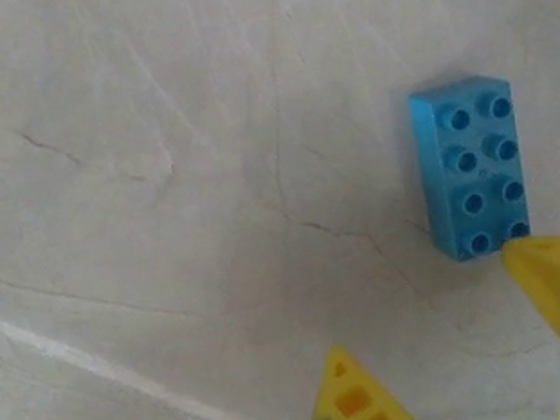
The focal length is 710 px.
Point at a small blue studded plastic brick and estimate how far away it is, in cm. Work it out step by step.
Pixel: (461, 119)
Endpoints: (457, 82), (486, 253)
Apparent size = sqrt((486 - 457)^2 + (253 - 82)^2) = 173 px
Physical size: about 6.4 cm
Distance from the camera = focal length * physical size / apparent size = 710 * 6.4 / 173 = 26.3 cm
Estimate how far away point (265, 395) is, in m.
0.283
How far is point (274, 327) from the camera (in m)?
0.278
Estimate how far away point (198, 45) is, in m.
0.253
